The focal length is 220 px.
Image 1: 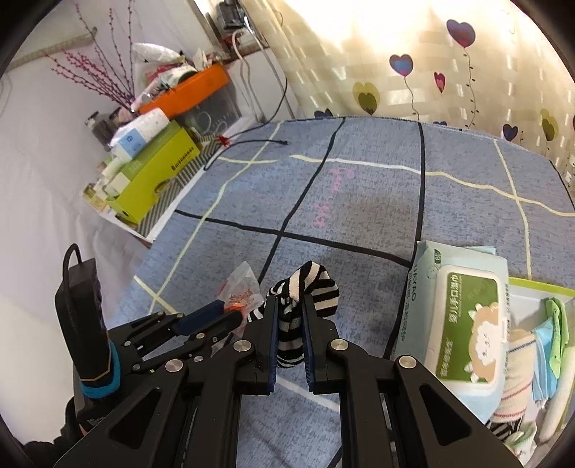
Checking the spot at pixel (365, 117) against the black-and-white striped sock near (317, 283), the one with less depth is the black-and-white striped sock near (317, 283).
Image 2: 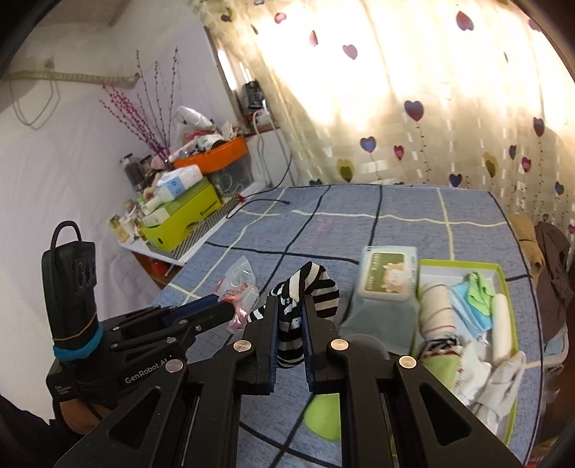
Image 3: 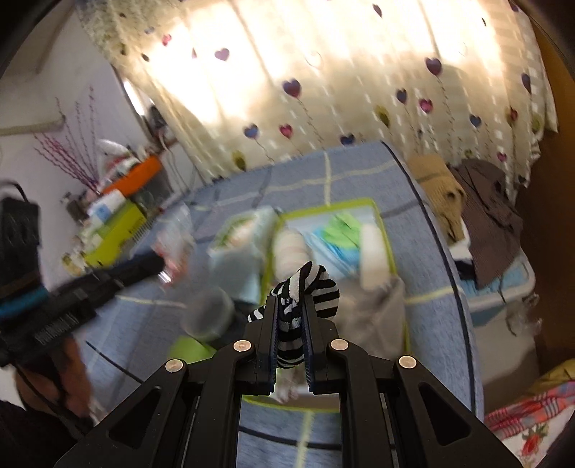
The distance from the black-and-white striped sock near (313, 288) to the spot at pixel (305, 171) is 46.5 cm.
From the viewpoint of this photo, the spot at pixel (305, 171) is 53.8 cm away.
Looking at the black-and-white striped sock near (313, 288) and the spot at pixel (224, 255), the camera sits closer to the black-and-white striped sock near (313, 288).
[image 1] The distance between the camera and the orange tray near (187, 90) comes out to 42.3 cm.
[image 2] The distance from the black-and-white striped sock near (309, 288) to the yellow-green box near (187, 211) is 66.2 cm.
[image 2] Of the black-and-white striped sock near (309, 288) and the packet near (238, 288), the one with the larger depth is the packet.
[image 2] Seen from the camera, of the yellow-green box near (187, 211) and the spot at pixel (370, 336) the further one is the yellow-green box near (187, 211).
